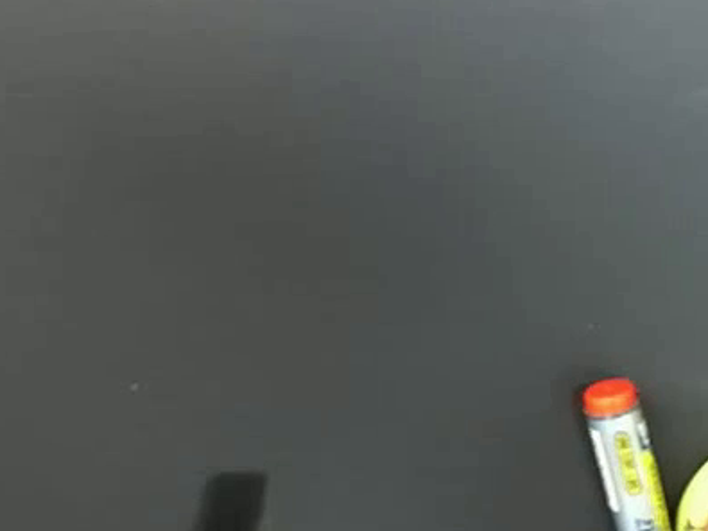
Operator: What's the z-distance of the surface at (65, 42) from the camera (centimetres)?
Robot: 42.5
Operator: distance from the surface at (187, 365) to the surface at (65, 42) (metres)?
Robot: 0.113
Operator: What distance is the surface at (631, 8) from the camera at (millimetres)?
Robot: 423
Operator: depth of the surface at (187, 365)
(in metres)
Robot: 0.453
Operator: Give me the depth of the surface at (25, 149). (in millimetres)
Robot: 433
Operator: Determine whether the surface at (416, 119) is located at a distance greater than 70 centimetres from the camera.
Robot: No
